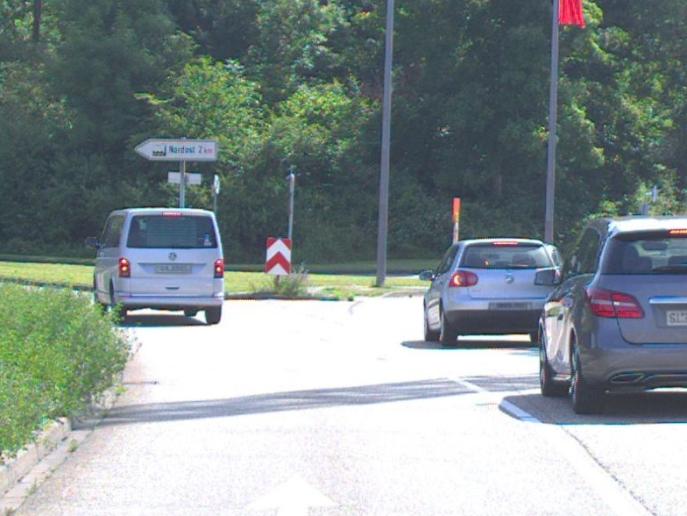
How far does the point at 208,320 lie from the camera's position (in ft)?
164

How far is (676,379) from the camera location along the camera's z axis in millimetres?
21977

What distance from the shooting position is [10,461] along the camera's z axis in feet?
49.3

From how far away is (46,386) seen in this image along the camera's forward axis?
19717mm

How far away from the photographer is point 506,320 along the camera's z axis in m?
39.8

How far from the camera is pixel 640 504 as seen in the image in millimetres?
17121

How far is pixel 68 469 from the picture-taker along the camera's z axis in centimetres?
1914
